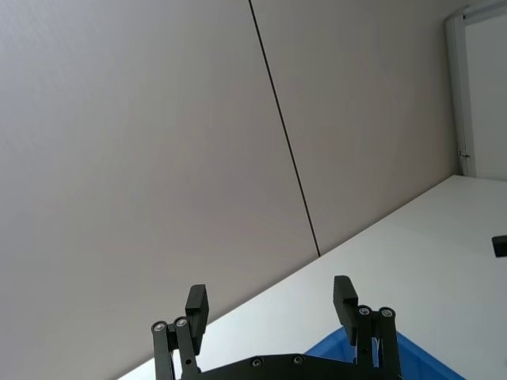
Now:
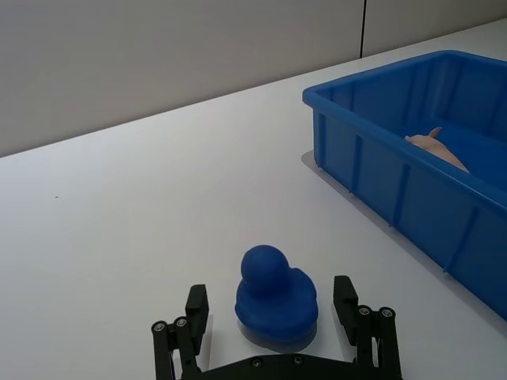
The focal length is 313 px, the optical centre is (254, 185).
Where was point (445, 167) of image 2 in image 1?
out of view
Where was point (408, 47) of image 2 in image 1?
[361, 234]
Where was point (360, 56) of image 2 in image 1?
[319, 254]
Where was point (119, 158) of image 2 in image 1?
out of view
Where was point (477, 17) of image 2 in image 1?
[417, 188]
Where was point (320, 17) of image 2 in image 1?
[272, 241]
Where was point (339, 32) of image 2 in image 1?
[293, 245]
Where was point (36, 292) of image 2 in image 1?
out of view
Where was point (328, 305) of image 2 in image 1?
out of view
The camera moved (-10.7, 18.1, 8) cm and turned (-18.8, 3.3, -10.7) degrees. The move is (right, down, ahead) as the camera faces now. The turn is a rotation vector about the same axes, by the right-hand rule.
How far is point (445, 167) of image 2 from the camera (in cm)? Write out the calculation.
Same point in image 1: out of view, so can't triangulate
Depth ≈ 16.2 cm
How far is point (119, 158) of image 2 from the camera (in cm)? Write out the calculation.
Same point in image 1: out of view, so can't triangulate
Depth ≈ 34.6 cm
